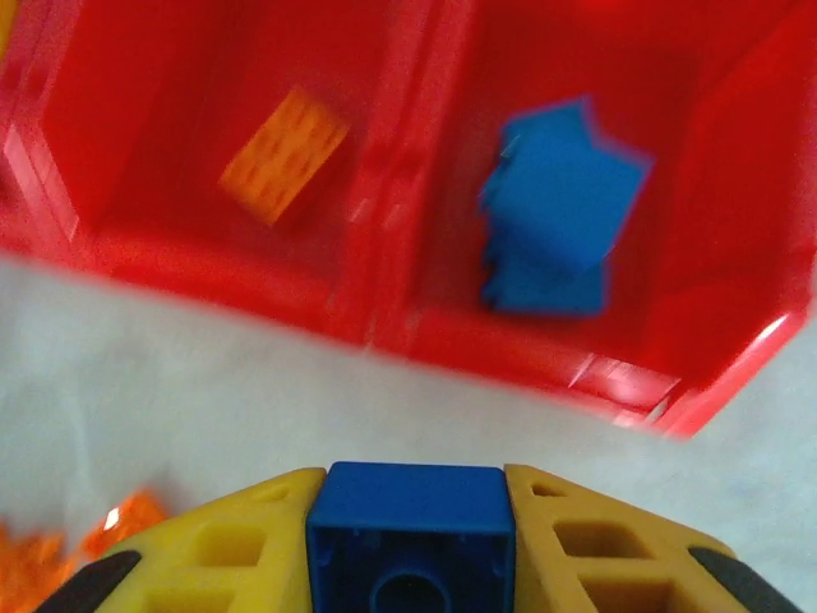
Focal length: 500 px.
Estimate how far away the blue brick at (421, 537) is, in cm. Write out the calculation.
Physical size ≈ 2.9 cm
Edges: (307, 537), (515, 537)
Size in the image = 515 - 307 = 208 px
Distance from the camera = focal length × physical size / size in the image = 500 × 2.9 / 208 = 7.0 cm
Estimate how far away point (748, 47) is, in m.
0.18
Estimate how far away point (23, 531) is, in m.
0.22
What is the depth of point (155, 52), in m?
0.20
